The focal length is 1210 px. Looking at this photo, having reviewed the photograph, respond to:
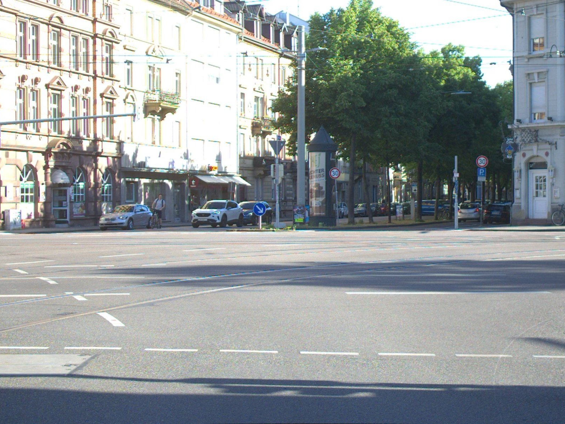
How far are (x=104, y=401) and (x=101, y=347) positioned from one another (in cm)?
257

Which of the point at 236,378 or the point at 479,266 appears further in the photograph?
the point at 479,266

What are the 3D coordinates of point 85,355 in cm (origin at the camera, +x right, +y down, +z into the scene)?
(-172, 124, 1058)

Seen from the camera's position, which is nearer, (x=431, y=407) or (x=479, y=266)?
(x=431, y=407)

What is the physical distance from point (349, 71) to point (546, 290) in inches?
1938

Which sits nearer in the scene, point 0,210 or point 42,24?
point 0,210

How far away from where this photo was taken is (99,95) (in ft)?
239

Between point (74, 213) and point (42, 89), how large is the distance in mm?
7767

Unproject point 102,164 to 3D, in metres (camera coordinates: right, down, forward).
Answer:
(-10.85, -2.84, 73.10)

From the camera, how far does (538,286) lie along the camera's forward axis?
1834cm

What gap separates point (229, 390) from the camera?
8.91 m

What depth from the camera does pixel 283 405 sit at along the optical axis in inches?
330

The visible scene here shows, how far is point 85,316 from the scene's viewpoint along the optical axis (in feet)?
45.0

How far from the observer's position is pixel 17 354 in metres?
10.6

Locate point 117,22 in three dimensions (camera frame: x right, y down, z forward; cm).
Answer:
(-1020, -1158, 7468)

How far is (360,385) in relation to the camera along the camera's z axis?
30.4 feet

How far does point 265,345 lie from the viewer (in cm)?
1133

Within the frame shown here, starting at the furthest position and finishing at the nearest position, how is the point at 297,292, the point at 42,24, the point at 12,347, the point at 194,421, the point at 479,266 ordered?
1. the point at 42,24
2. the point at 479,266
3. the point at 297,292
4. the point at 12,347
5. the point at 194,421

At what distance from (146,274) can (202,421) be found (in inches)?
494

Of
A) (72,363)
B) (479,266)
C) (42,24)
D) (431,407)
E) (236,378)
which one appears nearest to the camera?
(431,407)

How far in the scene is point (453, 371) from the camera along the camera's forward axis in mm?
10082

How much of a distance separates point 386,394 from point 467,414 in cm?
86

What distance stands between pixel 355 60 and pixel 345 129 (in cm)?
546
